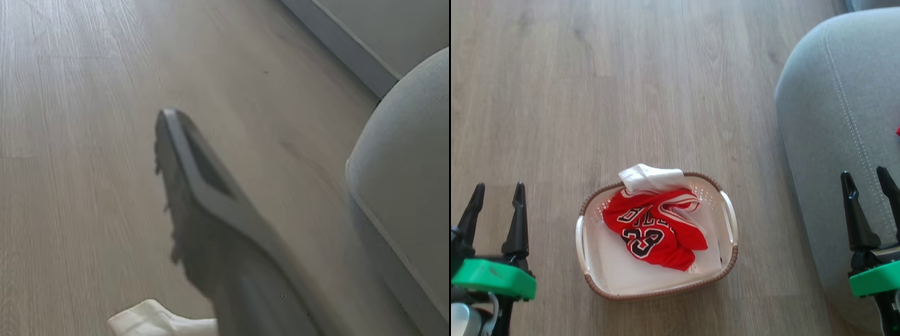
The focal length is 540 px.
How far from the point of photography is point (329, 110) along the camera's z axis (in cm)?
112.6

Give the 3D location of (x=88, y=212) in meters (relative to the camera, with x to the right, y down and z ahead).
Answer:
(-0.186, 0.067, 0.757)

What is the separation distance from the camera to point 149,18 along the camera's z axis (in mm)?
1235

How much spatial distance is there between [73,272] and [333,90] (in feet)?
2.31

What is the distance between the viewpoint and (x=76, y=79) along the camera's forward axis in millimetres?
980

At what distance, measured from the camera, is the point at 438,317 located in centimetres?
68.3

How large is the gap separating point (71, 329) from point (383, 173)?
413mm

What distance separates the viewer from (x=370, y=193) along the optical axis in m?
0.75

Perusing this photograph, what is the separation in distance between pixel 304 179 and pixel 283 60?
37.6 centimetres

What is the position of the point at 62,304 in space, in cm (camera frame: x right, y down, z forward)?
(-18.9, 16.4, 64.6)

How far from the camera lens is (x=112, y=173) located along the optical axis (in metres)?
0.82

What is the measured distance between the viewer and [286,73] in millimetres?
1188

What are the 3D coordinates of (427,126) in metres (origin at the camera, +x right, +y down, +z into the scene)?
(0.216, -0.051, 0.674)

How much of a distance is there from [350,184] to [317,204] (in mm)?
132

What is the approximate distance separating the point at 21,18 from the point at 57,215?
1.877 ft

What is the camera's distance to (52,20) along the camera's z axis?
1121 millimetres

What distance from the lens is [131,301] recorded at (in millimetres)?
682

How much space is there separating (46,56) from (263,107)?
0.43 m
